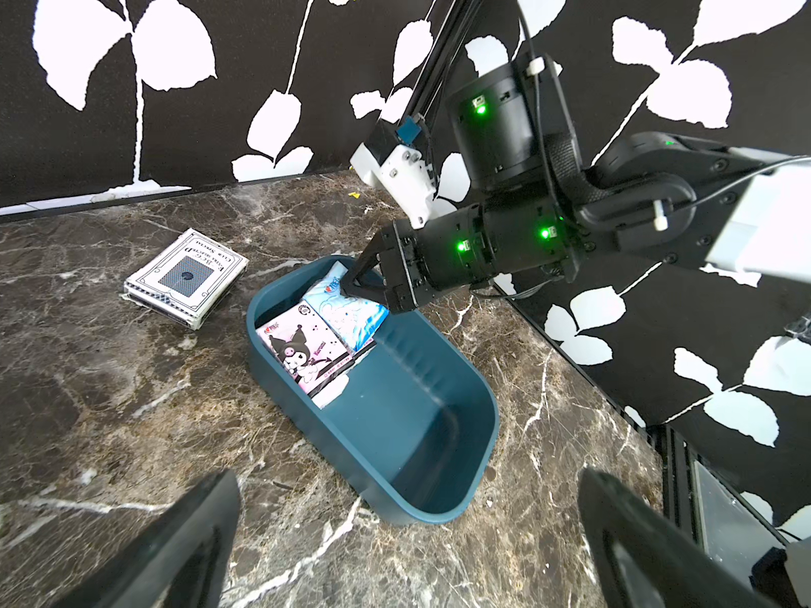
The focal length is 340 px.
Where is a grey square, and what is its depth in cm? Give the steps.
Pixel: (185, 277)
Opposite edges: (174, 289), (200, 262)
Span in the image = √((200 - 174)² + (289 - 262)²) = 37 px
Actual span ≈ 3.4 cm
Depth = focal length · actual span / span in the image = 340 · 3.4 / 37 = 31.2 cm
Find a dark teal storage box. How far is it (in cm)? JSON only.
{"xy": [405, 433], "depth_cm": 36.1}
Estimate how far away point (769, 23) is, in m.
0.410
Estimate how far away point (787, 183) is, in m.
0.169
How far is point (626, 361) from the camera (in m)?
0.651
